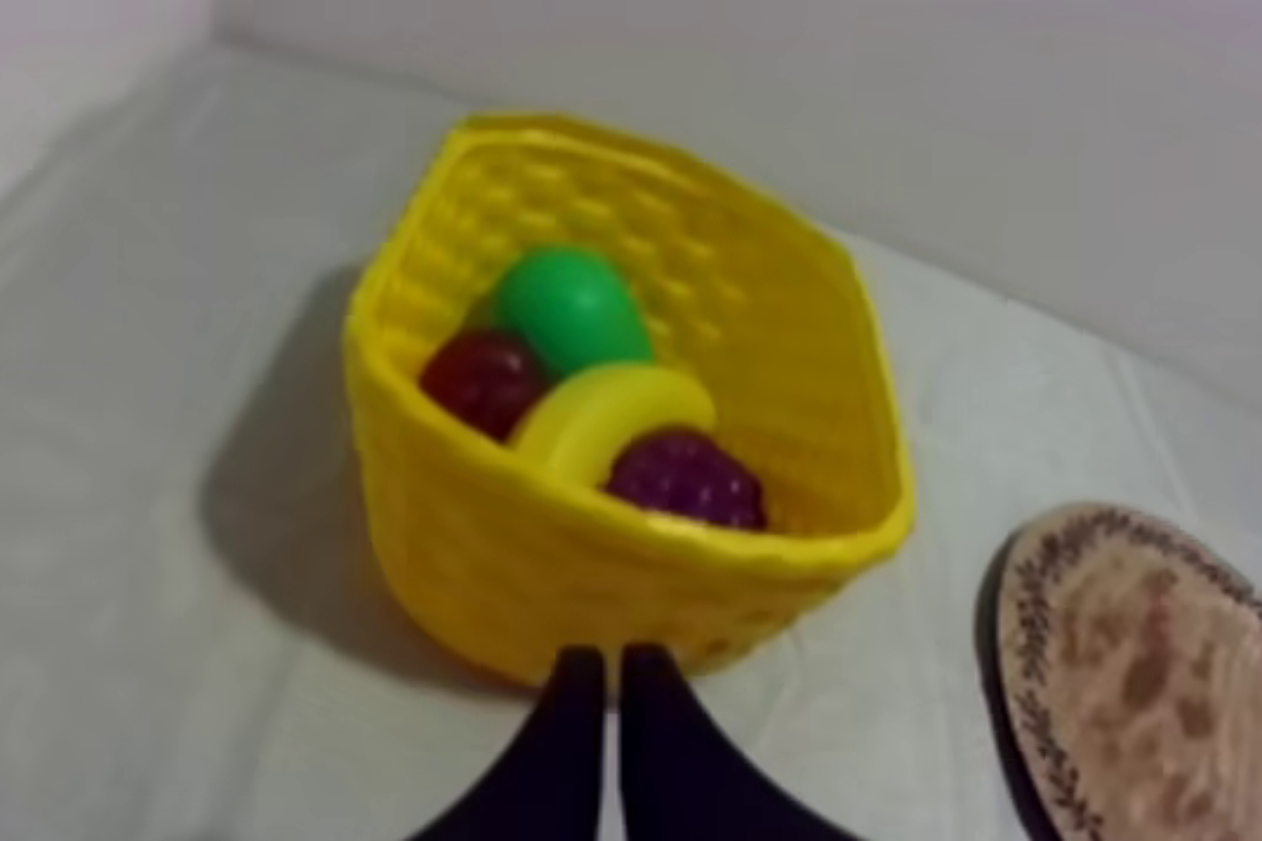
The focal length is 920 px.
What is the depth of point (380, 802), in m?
0.269
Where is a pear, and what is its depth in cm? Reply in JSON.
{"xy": [568, 305], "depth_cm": 38.2}
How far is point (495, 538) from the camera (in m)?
0.261
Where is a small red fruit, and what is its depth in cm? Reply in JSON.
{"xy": [486, 373], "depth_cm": 35.9}
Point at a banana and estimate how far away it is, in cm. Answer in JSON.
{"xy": [608, 415], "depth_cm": 34.4}
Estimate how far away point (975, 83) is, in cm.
59.4
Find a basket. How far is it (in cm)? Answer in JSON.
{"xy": [509, 552], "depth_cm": 26.4}
